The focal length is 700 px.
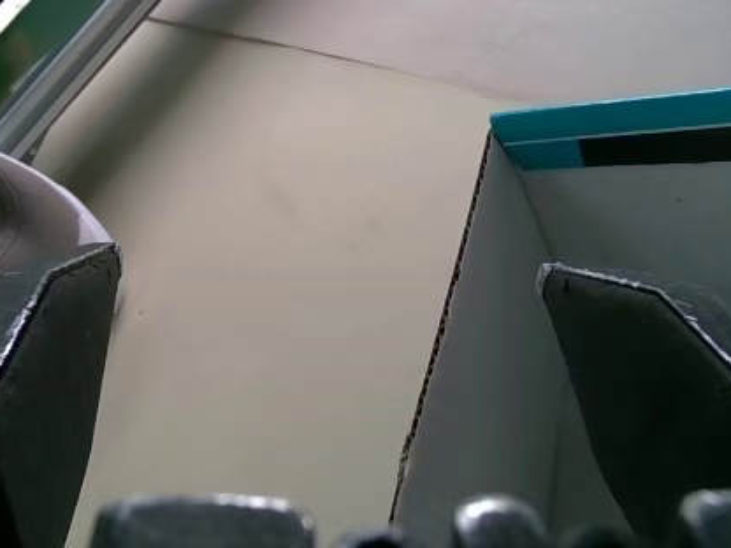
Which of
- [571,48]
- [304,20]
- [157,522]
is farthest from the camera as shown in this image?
[304,20]

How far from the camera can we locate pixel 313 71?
381 millimetres

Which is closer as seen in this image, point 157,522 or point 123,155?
point 157,522

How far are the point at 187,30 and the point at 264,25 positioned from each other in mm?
73

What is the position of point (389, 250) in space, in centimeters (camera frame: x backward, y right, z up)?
(-28.7, 0.9, 1.0)

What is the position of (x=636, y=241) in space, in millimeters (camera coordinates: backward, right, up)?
(-201, 74, 9)

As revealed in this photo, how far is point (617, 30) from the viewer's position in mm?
297

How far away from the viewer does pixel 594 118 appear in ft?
0.568

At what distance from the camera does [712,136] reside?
0.165 m

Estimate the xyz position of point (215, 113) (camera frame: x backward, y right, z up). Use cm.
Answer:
(-40.3, -8.9, 9.6)

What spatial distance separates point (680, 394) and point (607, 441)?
0.019 meters

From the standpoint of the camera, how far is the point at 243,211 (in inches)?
13.51

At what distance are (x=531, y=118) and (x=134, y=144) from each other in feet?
1.010

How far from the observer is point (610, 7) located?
0.307 m

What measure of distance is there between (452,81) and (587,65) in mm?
60

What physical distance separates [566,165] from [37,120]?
26.2cm

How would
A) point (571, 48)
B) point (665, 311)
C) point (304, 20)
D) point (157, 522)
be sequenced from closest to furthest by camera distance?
1. point (157, 522)
2. point (665, 311)
3. point (571, 48)
4. point (304, 20)

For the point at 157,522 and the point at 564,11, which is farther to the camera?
the point at 564,11

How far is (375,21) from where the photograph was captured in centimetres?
37.9

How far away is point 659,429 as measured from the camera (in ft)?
0.265

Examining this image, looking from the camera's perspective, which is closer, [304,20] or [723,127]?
[723,127]

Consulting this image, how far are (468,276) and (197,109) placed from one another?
291mm

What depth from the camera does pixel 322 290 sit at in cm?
29.1
